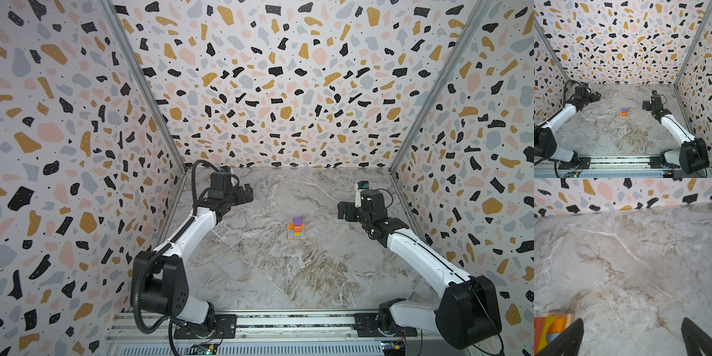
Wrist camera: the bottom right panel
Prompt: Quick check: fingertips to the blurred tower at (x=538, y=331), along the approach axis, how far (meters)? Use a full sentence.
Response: Along the gripper's pointing direction, the blurred tower at (x=538, y=331) lies ahead of the fingertips by 0.055 meters.

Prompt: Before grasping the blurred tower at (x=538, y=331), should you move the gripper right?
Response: No.

